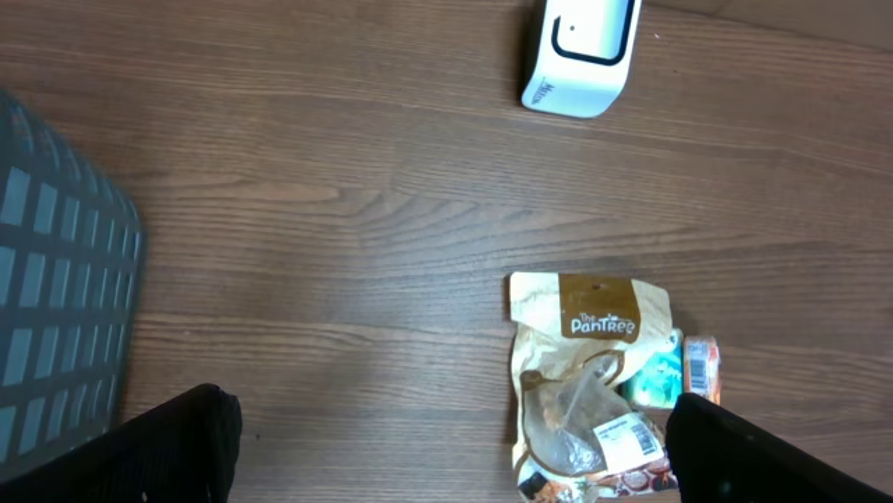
Q1. Looking down the gripper's axis, how far ahead of the tips is the teal packet at pixel column 652, row 389 in meters? Answer in a sentence.
A1. The forward distance from the fingertips along the approach axis to the teal packet at pixel column 652, row 389 is 0.249 m.

Q2. how far in front of the tool tip is the barcode label at pixel column 643, row 435, along the approach
Report lengths in meters. Answer in a sentence.
A2. Measured along the approach axis, the fingertips are short of the barcode label at pixel column 643, row 435 by 0.199 m.

Q3. Is the barcode label at pixel column 643, row 435 higher or lower than the gripper's aim point in the wrist camera, and by what distance in meters? Answer in a sentence.
A3. In the gripper's frame, the barcode label at pixel column 643, row 435 sits relative to its pointing line, up or down, at 0.227 m down.

Q4. Should the hand be moved left or right to match up with the grey basket at pixel column 73, row 236? Answer in a sentence.
A4. Relative to my fingers, the grey basket at pixel column 73, row 236 is on my left.

Q5. How big is the sideways gap from the hand to the teal packet at pixel column 652, row 389, and which way in meters? Answer in a sentence.
A5. Laterally, the teal packet at pixel column 652, row 389 lies away from the gripper tips by 0.189 m right.

Q6. Left or right: which way must the jaws travel to line up with the barcode label at pixel column 643, row 435? Answer in a sentence.
A6. Relative to my fingers, the barcode label at pixel column 643, row 435 is on my right.

Q7. How far in front of the tool tip does the grey basket at pixel column 73, row 236 sit along the gripper's pointing direction, ignoring sideways offset in meters? Answer in a sentence.
A7. Counting only the direction the gripper points, the grey basket at pixel column 73, row 236 is ahead of the jaw tips by 0.162 m.

